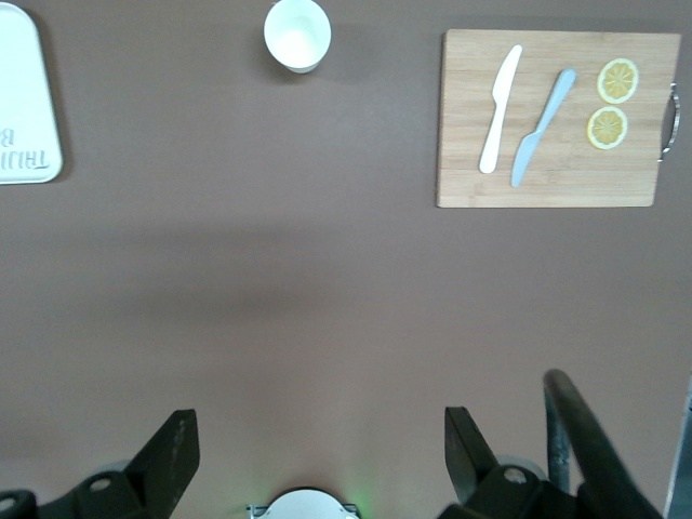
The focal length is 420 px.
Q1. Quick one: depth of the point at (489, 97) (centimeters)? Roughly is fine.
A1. 57

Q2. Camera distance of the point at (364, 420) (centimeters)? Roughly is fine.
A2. 68

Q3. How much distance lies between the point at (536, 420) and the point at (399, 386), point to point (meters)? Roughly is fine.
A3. 0.25

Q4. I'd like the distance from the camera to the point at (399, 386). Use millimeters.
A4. 674

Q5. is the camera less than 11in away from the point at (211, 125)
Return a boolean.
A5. false

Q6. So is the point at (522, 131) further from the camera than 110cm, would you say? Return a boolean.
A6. false

